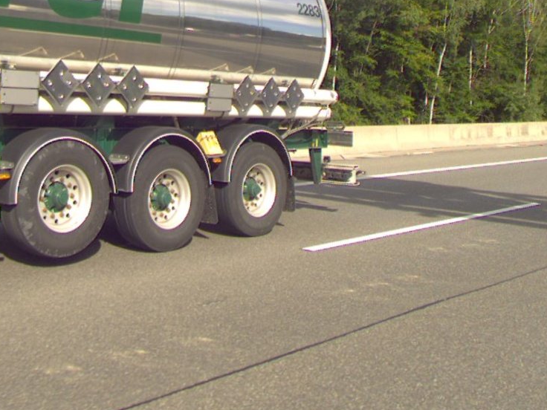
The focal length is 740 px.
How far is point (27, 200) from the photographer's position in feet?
20.0

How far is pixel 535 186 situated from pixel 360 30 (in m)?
49.2

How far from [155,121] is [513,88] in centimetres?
7789

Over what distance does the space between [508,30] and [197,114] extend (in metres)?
80.5

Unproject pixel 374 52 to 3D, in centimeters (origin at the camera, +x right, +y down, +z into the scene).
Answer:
(812, -1203, 6168)

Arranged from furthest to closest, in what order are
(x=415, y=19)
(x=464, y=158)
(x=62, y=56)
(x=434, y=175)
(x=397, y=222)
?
(x=415, y=19) → (x=464, y=158) → (x=434, y=175) → (x=397, y=222) → (x=62, y=56)

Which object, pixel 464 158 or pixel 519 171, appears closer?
pixel 519 171

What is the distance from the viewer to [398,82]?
68145 mm

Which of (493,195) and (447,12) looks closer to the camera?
(493,195)

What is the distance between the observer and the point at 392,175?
16039mm

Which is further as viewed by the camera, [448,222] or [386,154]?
[386,154]

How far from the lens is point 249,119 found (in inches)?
373

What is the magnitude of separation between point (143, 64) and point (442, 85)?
64.6 metres

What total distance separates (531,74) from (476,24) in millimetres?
11309

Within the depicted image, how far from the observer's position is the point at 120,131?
7467 millimetres

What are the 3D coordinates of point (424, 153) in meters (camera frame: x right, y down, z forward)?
(4.36, -1.53, 23.06)

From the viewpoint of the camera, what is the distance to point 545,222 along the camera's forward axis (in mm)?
10259

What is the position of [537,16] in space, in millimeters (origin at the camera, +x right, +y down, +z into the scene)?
(27617, -19511, 83155)

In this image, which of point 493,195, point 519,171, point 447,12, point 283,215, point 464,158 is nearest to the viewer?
point 283,215

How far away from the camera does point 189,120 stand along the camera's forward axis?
8514 millimetres

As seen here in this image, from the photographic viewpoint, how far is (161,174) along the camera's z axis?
7246 mm

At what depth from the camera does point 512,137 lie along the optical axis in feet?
100

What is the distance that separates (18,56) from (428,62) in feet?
196
